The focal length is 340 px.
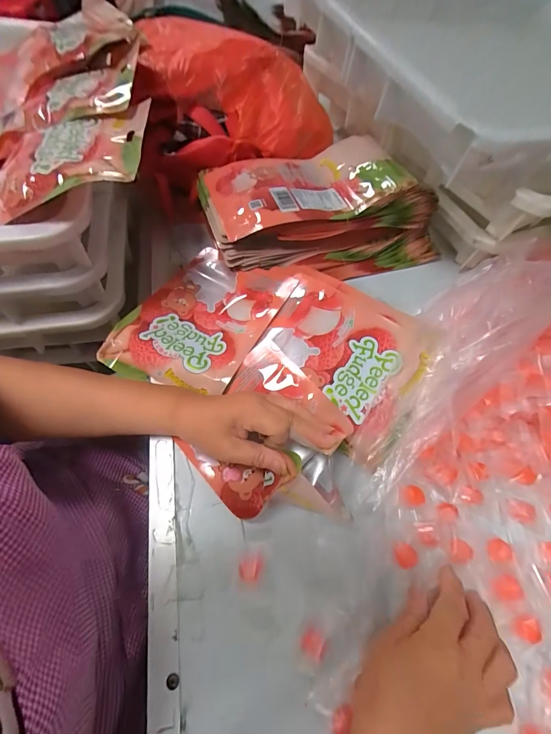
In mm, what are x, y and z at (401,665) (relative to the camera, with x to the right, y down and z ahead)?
(90, 213, 243)

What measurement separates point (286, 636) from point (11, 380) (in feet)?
1.074

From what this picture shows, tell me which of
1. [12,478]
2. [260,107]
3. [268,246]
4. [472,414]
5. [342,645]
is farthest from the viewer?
[260,107]

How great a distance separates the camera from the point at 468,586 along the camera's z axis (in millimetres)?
315

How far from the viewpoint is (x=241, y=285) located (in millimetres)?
445

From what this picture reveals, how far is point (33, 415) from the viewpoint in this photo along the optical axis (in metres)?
0.314

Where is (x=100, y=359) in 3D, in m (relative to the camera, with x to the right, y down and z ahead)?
(-0.206, -0.009, 0.401)

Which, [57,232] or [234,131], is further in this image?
[234,131]

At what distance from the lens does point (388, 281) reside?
1.666 feet

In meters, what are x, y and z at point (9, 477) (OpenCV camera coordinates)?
(-0.170, 0.071, 0.219)

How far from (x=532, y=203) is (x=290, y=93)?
377 mm

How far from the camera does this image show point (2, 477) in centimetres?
21.4

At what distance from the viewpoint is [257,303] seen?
0.424 metres

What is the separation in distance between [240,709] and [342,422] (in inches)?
9.78

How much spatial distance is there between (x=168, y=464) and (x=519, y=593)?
0.338 m

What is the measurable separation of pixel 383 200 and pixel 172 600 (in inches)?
19.32

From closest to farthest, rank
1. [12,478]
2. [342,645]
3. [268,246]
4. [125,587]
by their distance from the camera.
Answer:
[12,478] → [342,645] → [125,587] → [268,246]

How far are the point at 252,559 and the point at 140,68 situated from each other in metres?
0.589

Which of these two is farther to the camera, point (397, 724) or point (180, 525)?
point (180, 525)

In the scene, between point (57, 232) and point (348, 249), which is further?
point (348, 249)

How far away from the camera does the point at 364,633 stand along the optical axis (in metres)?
0.282

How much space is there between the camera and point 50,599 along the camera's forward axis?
212 millimetres

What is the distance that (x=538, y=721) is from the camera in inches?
10.42
